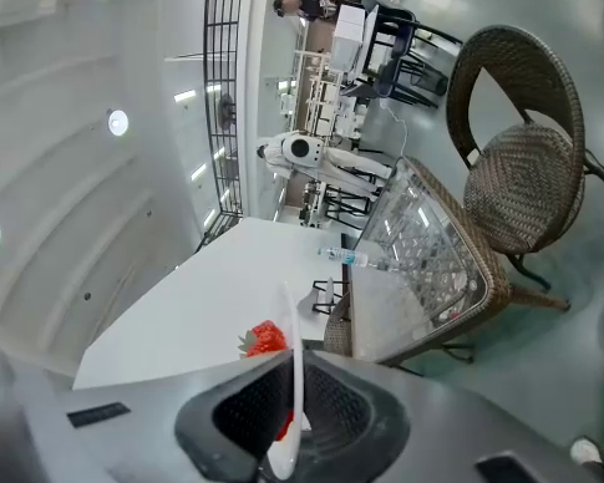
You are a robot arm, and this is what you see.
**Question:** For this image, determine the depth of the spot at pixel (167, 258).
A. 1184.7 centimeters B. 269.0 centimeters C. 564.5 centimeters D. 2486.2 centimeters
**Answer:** C

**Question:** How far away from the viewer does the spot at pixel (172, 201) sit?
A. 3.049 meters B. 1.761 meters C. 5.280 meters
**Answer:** C

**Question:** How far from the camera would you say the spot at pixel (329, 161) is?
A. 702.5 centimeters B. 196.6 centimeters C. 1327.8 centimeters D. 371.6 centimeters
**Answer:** B

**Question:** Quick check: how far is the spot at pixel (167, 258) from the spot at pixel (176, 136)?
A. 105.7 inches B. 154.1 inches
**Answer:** B

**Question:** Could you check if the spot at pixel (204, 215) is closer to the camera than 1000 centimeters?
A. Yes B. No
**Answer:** A

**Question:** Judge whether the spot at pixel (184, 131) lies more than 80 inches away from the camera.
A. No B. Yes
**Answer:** B

